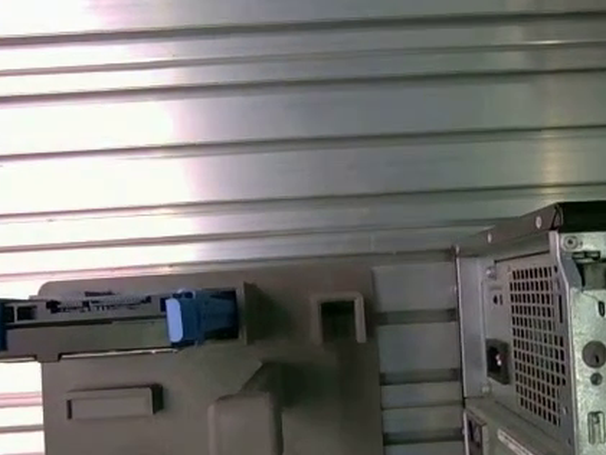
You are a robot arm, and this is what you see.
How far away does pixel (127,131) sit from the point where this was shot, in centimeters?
~39.4 centimetres
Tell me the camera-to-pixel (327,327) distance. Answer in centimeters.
~35.2 centimetres
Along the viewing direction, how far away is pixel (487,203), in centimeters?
~38.0 centimetres
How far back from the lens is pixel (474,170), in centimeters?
~38.3 centimetres
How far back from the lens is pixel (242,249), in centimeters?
~38.2 centimetres
